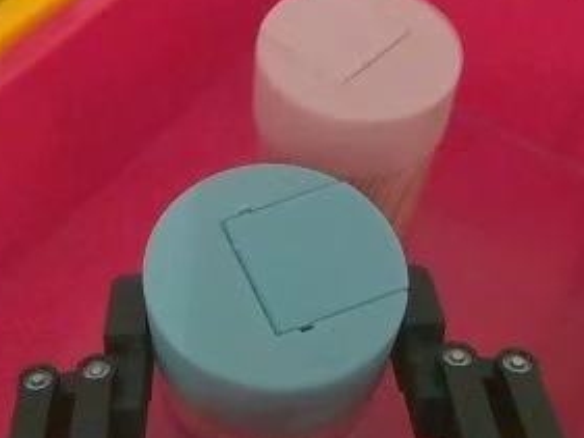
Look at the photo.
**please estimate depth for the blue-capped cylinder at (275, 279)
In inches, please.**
6.1 in.

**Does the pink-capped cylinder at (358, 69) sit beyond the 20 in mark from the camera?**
No.

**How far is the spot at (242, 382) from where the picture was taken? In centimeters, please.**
14.5 cm.

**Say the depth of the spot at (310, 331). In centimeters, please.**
15.0 cm.

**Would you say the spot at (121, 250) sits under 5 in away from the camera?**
No.

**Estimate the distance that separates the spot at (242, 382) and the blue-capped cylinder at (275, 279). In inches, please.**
0.8 in.

